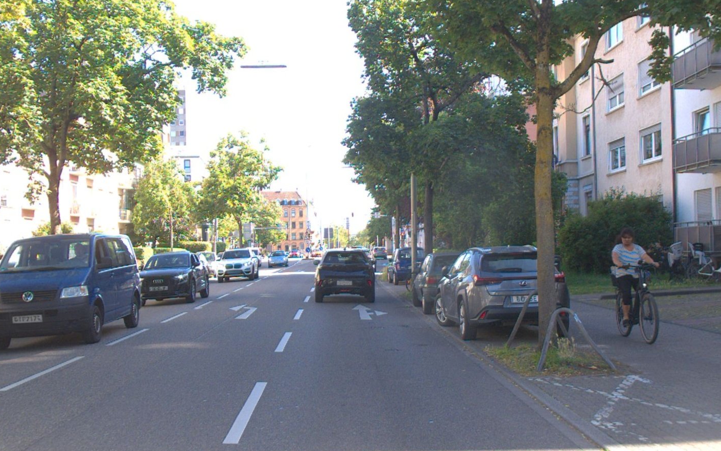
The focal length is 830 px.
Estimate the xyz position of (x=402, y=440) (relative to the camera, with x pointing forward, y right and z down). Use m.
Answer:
(6.74, 0.35, 1.68)

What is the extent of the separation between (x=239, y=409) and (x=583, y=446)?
3.30 metres

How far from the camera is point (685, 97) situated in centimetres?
3109

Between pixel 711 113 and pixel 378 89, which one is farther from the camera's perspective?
pixel 711 113

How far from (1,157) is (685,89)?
2375 centimetres

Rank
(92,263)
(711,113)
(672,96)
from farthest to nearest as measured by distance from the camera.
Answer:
(672,96) > (711,113) > (92,263)

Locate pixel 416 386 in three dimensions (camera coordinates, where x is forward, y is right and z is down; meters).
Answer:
(9.33, 0.63, 1.74)

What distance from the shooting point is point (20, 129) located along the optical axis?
20.2 meters

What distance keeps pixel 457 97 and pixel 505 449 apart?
65.6 feet

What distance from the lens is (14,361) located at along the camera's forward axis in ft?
41.5

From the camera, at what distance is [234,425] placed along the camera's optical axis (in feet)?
23.8

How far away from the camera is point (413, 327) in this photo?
16353mm

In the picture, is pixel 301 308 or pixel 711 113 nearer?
pixel 301 308

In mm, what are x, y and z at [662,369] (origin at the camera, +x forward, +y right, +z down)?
(10182, 3730, 1697)

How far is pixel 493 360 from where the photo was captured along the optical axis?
1153cm

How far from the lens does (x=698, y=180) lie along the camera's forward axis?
3005 cm

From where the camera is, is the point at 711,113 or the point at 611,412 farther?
the point at 711,113

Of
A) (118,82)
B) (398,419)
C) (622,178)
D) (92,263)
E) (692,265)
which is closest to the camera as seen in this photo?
(398,419)

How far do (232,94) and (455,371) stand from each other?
14736mm

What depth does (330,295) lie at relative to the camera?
77.6 feet

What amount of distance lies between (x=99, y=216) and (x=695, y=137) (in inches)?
1957

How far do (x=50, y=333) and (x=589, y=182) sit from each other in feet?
110

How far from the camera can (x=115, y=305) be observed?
51.4 ft
